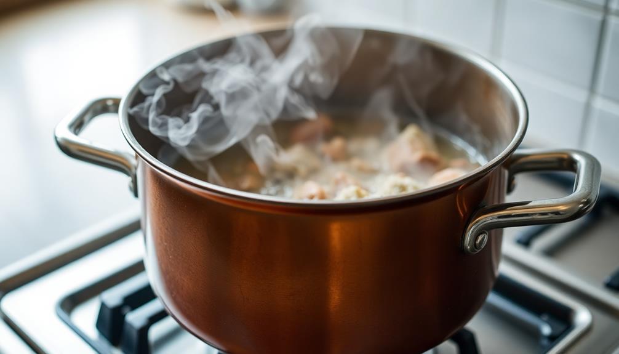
**Guess how far the white food chunk @ [398, 185] is from the lens.**
68.0 cm

**Depth to the chunk of meat @ [413, 152], please.**
75.1 cm

**Estimate, in the real 3D scene, the distance from the stainless steel rim @ [338, 204] to the chunk of meat @ [413, 152].**
21.8 cm

